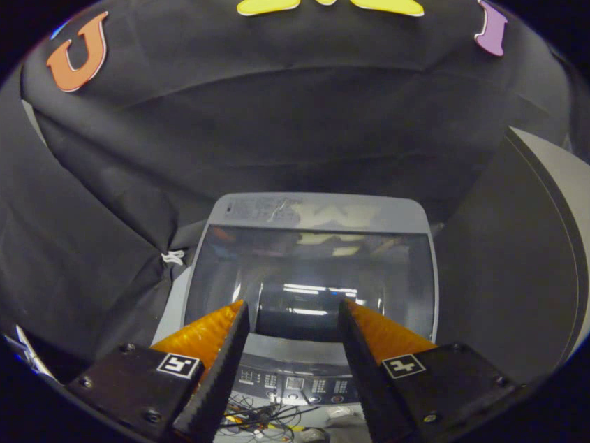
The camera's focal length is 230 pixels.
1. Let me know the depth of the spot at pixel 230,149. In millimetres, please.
581 millimeters
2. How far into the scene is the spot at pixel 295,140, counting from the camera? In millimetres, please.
555 millimeters
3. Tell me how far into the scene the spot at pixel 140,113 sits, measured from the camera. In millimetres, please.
428 millimeters
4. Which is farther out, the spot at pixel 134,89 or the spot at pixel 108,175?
the spot at pixel 108,175
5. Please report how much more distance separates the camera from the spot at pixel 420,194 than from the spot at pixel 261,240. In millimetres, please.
425 millimeters
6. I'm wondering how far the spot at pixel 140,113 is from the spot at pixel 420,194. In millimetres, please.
979 millimeters
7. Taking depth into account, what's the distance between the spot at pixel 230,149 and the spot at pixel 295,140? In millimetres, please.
184 millimeters
